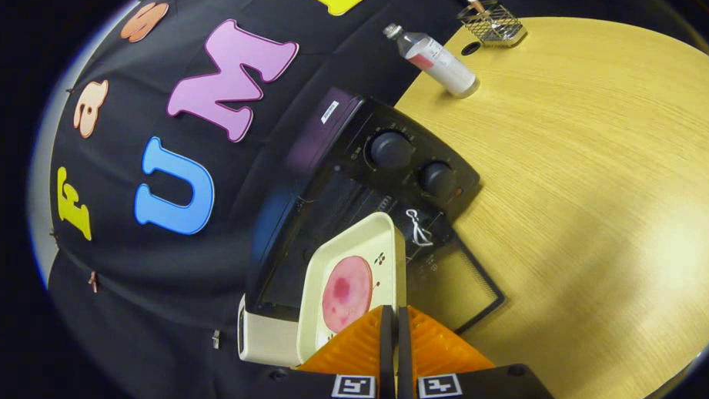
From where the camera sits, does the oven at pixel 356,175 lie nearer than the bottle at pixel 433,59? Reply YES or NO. YES.
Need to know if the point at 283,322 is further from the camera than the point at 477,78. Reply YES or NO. YES.
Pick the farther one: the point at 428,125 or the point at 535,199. The point at 428,125.
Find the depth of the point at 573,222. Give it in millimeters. Approx. 168 mm.
